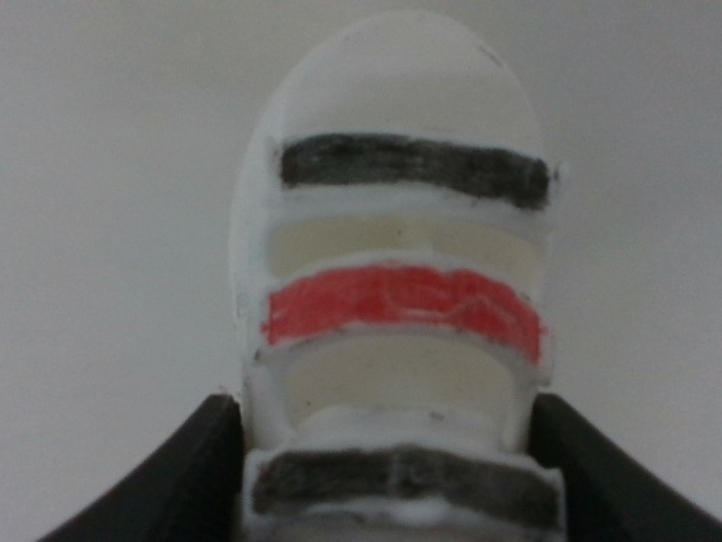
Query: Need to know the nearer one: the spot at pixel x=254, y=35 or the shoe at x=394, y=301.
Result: The shoe at x=394, y=301.
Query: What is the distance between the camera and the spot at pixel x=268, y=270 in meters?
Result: 0.098 meters.
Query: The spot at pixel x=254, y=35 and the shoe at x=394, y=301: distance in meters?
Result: 0.084 meters.
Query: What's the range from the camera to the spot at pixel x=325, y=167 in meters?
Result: 0.095 meters.
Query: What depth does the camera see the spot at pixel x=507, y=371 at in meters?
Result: 0.098 meters.
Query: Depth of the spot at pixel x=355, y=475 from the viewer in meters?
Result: 0.079 meters.
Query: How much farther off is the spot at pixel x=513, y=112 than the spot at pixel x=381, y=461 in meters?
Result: 0.071 meters.
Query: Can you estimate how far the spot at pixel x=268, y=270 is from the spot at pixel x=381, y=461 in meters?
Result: 0.033 meters.
